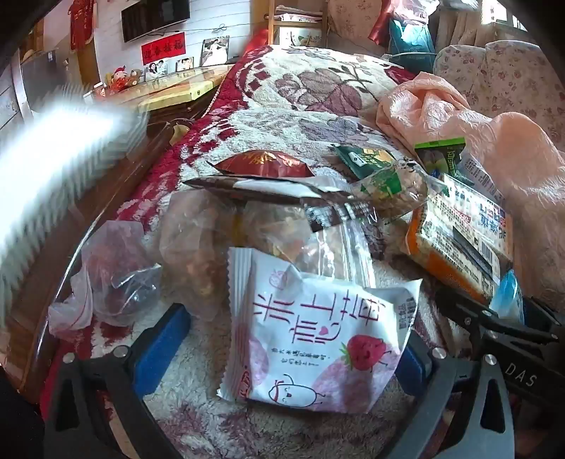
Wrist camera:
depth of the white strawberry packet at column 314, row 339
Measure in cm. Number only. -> 6.7
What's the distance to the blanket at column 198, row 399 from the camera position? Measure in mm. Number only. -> 77
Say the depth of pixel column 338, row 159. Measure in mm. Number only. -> 200
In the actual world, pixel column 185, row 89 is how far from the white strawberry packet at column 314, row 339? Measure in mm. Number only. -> 597
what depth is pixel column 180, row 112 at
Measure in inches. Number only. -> 17.0
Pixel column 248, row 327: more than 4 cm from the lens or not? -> yes
